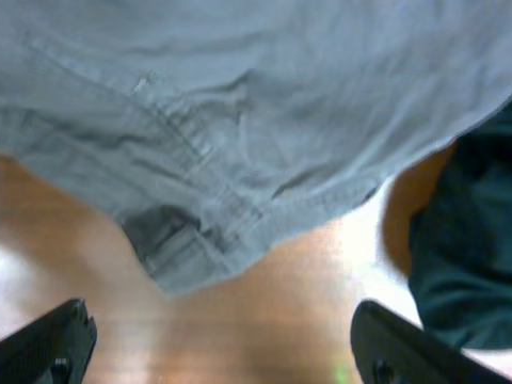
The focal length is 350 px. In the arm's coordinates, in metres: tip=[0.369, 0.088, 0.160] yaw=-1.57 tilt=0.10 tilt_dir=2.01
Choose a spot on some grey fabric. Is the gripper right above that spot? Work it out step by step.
Grey fabric: pixel (220, 115)
Going straight down, the gripper lands at: (243, 131)
Error right in the picture ≈ -0.017 m
Error up in the picture ≈ 0.011 m
Picture right, in the arm's axes = (cos(yaw), sin(yaw)) = (cos(-1.57), sin(-1.57)) = (0.001, -1.000)
Picture up, in the arm's axes = (-sin(yaw), cos(yaw)) = (1.000, 0.001)
Move = error right × picture right + error up × picture up = -0.017 × (0.001, -1.000) + 0.011 × (1.000, 0.001) = (0.011, 0.017) m
Target = tip + move = (0.369, 0.088) + (0.011, 0.017) = (0.380, 0.105) m
Length of the move = √(0.011² + 0.017²) = 0.02025 m
Lined up (within 0.02 m)? 0.02025 ≥ 0.02, so no
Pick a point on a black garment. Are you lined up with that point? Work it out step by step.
Black garment: pixel (488, 229)
Going straight down, the gripper lands at: (243, 131)
Error right in the picture ≈ 0.156 m
Error up in the picture ≈ -0.045 m
Picture right, in the arm's axes = (cos(yaw), sin(yaw)) = (cos(-1.57), sin(-1.57)) = (0.001, -1.000)
Picture up, in the arm's axes = (-sin(yaw), cos(yaw)) = (1.000, 0.001)
Move = error right × picture right + error up × picture up = 0.156 × (0.001, -1.000) + (-0.045) × (1.000, 0.001) = (-0.045, -0.156) m
Target = tip + move = (0.369, 0.088) + (-0.045, -0.156) = (0.324, -0.068) m
Length of the move = √((-0.045)² + (-0.156)²) = 0.162 m
Lined up (within 0.02 m)? 0.162 ≥ 0.02, so no
